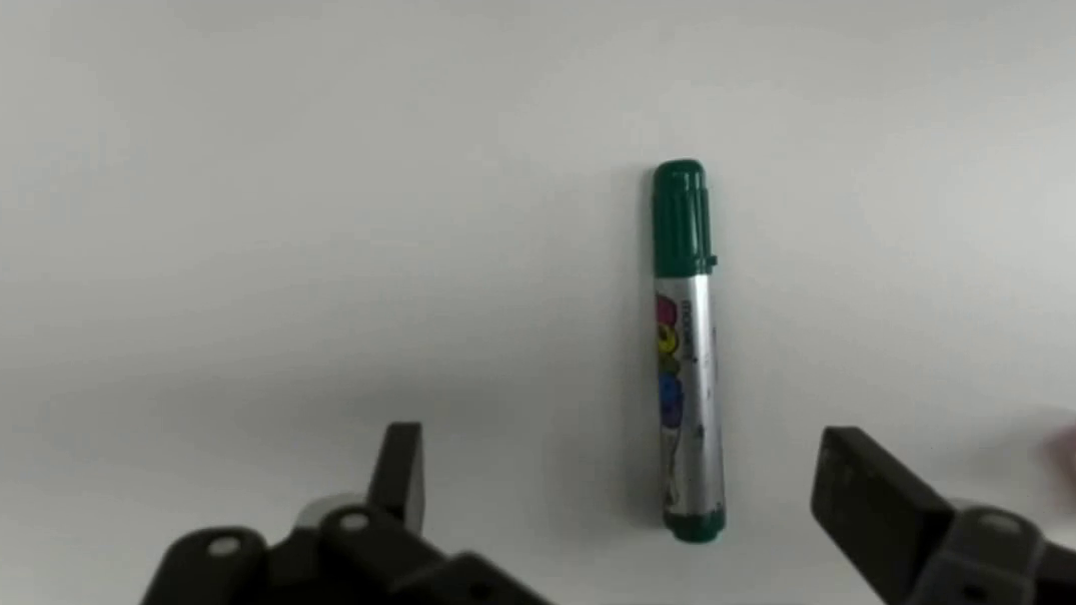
How long would the marker be if I held it up to a ruler? 11.6 cm
Teleop here, how wide is the marker so I can set the jaws? 1.7 cm
Checking: how far is the marker from my camera right now? 22.1 cm
